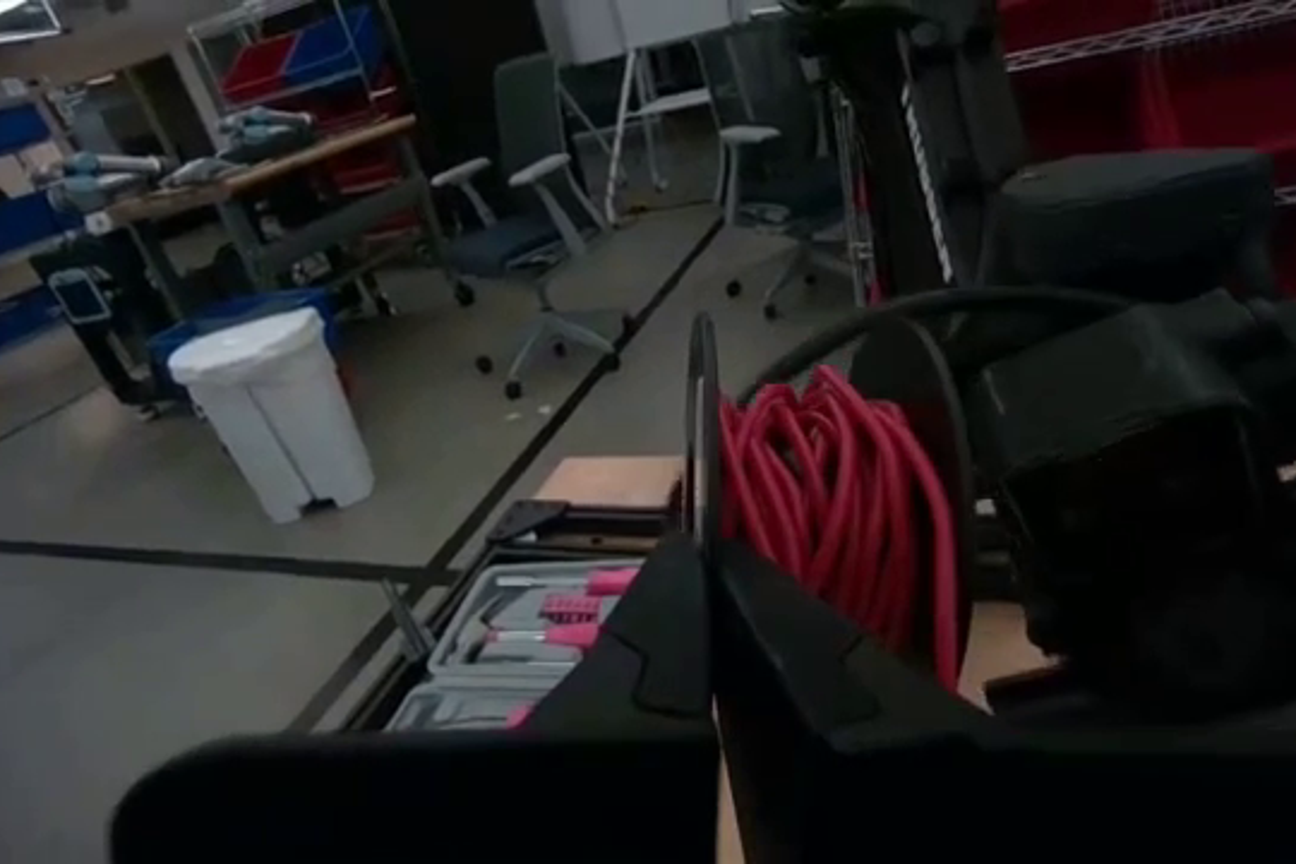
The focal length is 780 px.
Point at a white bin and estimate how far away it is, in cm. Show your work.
Pixel: (296, 411)
Edges: (239, 325), (301, 507)
Span in pixels = √((301 − 239)² + (507 − 325)²) = 192 px
Real span ≈ 62.1 cm
Distance = focal length × real span ÷ span in pixels = 780 × 62.1 ÷ 192 = 252.3 cm
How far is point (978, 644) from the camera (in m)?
0.496
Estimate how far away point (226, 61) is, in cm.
524.6
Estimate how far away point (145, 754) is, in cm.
177.9
